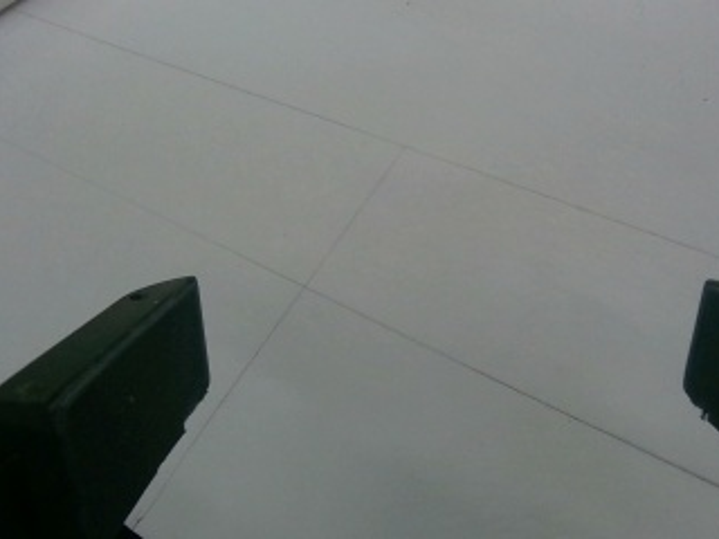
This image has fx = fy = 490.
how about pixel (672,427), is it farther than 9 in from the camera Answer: No.
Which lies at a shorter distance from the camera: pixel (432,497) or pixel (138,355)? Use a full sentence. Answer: Between pixel (138,355) and pixel (432,497), the nearer to the camera turns out to be pixel (138,355).
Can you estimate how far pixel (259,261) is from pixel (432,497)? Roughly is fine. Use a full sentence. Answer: Measured point to point, pixel (432,497) and pixel (259,261) are 5 in apart.
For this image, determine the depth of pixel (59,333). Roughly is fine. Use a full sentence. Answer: The distance from the camera to pixel (59,333) is 9 in.
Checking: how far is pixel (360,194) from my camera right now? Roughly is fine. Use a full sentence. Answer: From the viewpoint of this photo, pixel (360,194) is 10 in away.
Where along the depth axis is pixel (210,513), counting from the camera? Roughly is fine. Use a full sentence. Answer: From the lens, pixel (210,513) is about 7 in away.
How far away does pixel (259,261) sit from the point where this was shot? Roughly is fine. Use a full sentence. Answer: Seen from the camera, pixel (259,261) lies at a depth of 9 in.
